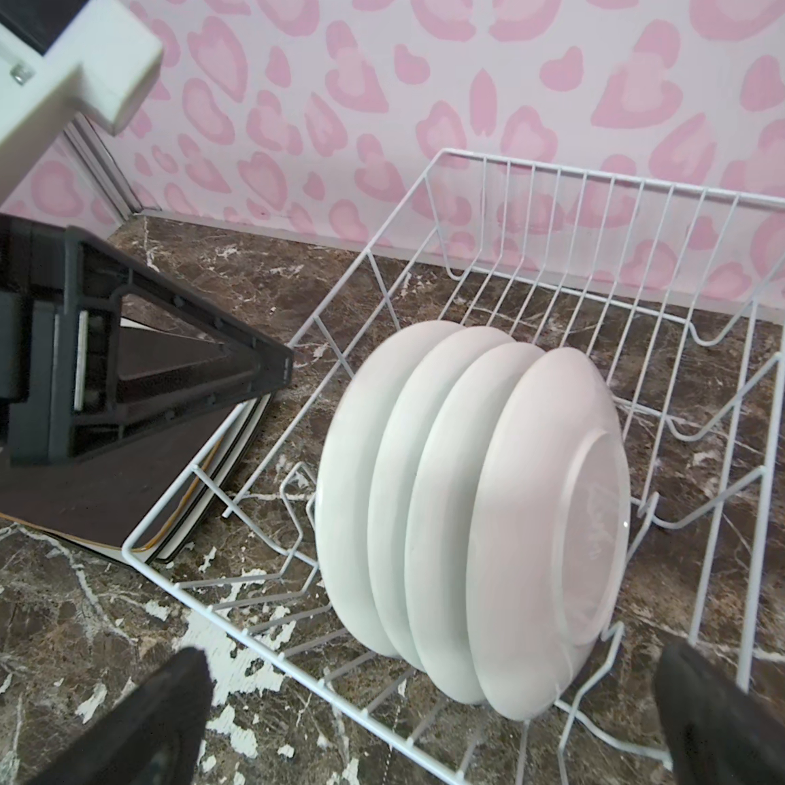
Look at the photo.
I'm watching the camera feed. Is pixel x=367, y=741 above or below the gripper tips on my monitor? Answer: below
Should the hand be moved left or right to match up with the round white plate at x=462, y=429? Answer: right
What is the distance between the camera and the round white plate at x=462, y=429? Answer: approximately 22.0 centimetres
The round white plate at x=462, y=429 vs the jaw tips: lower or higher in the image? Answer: higher
